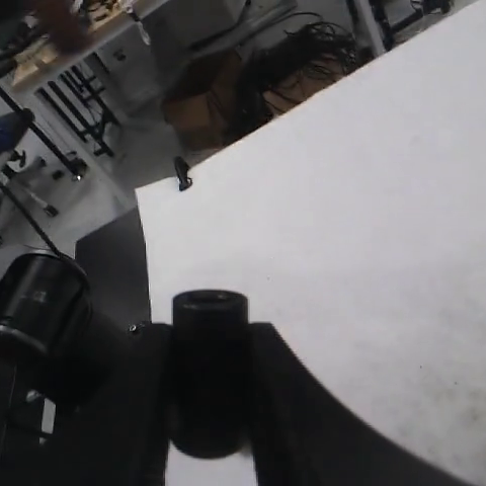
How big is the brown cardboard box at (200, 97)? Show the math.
Real size ≈ 44.9 cm
Endpoints: (186, 146), (214, 53)
Size in pixels = √((214 - 186)² + (146 - 53)²) = 97 px
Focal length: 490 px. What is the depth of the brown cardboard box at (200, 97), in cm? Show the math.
Depth = focal length · real size / size in pixels = 490 · 44.9 / 97 = 226.8 cm
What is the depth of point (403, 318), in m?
0.425
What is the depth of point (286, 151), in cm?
67.4
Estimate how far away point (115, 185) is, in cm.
228.4
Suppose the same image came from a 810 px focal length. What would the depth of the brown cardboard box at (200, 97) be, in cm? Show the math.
Depth = focal length · real size / size in pixels = 810 · 44.9 / 97 = 374.9 cm
